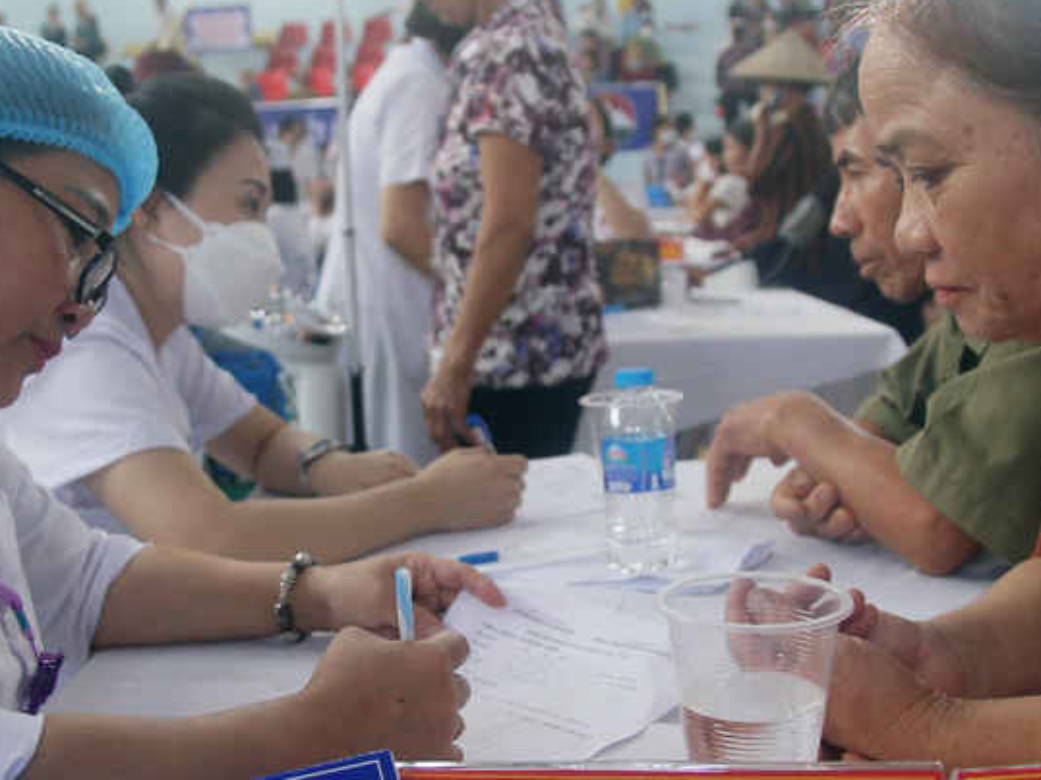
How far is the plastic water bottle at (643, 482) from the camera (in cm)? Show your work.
Edge pixels: (635, 368), (641, 572)
Real span ≈ 25.7 cm
Span in pixels = sqrt((641 - 635)^2 + (572 - 368)^2) = 204 px
Focal length ≈ 1220 px
Distance = focal length * real span / span in pixels = 1220 * 25.7 / 204 = 153.7 cm
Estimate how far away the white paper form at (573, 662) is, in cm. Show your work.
Edge pixels: (461, 672), (673, 672)
Real span ≈ 19.7 cm
Span in pixels = 673 - 461 = 212 px
Distance = focal length * real span / span in pixels = 1220 * 19.7 / 212 = 113.4 cm
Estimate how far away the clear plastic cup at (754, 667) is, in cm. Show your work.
Edge pixels: (656, 603), (852, 603)
Real span ≈ 14.0 cm
Span in pixels = 852 - 656 = 196 px
Distance = focal length * real span / span in pixels = 1220 * 14.0 / 196 = 87.1 cm
